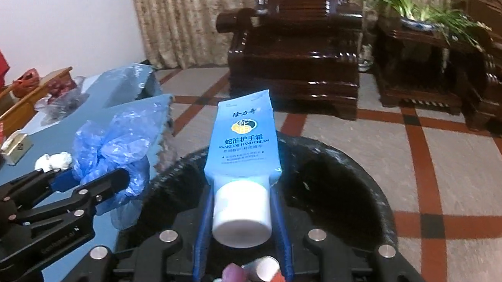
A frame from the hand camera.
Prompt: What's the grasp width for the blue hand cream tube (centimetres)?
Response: It measures about 4.3 cm.

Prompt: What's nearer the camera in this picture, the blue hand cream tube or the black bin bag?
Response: Looks like the blue hand cream tube.

